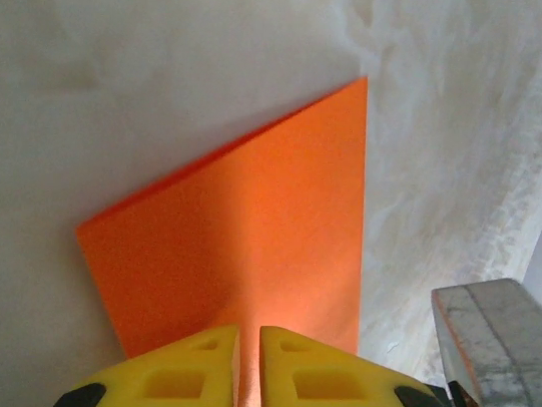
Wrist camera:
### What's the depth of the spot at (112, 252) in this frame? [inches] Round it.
3 in

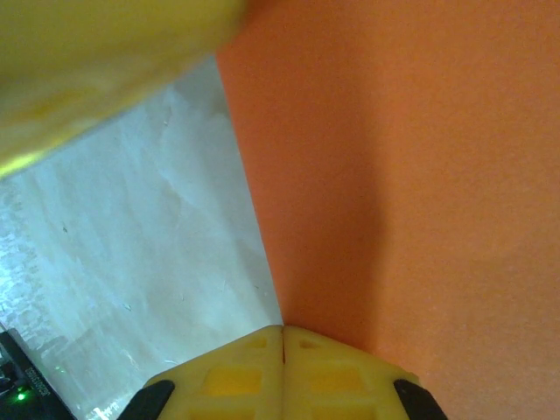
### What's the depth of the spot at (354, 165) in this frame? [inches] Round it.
3 in

